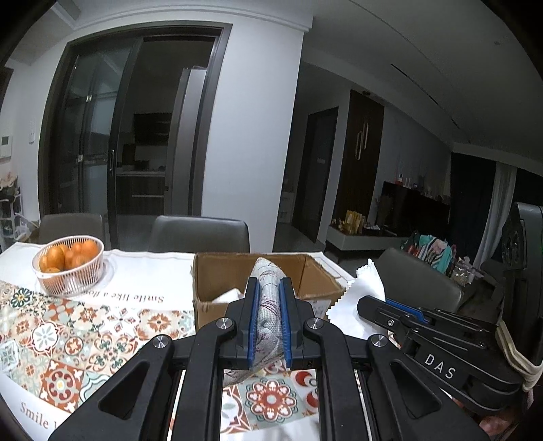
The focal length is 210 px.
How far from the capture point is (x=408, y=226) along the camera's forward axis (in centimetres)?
294.6

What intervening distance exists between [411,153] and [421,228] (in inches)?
53.73

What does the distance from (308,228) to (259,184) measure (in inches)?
80.13

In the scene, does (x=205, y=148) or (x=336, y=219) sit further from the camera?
(x=336, y=219)

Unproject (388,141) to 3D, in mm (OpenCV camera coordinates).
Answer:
(1810, -1351, 2596)

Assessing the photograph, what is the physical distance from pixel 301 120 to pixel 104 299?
3.83m

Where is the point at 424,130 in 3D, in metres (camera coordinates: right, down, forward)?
(2.877, -1.870, 2.741)

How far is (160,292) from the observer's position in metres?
0.45

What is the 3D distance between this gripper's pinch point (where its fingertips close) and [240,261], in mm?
270

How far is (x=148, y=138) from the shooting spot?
2818mm

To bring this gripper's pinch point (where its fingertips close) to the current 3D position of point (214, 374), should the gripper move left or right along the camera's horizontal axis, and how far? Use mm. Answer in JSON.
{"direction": "left", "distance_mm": 17}

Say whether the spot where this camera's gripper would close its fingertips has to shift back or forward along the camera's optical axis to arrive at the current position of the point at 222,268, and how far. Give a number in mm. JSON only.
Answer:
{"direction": "forward", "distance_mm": 256}

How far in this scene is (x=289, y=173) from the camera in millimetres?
3736

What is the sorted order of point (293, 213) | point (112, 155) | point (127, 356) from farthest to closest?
point (293, 213), point (112, 155), point (127, 356)

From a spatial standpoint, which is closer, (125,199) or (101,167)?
(101,167)

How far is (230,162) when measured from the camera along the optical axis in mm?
1390

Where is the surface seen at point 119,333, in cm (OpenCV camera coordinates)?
(-29.5, 20.2, 29.5)

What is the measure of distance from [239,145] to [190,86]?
0.68 metres

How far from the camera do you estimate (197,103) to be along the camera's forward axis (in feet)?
4.19

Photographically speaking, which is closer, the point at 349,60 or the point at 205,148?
the point at 205,148

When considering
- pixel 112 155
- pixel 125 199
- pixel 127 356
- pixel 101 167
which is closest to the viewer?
pixel 127 356

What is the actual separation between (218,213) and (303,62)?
6.303 ft

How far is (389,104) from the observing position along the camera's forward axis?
2301mm

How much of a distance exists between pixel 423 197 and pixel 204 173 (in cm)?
352.4

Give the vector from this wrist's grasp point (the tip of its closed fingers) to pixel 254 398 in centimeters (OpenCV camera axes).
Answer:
(-2.2, 22.2, 11.4)

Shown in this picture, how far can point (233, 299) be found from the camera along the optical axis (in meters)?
0.36

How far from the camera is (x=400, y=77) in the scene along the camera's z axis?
1800mm
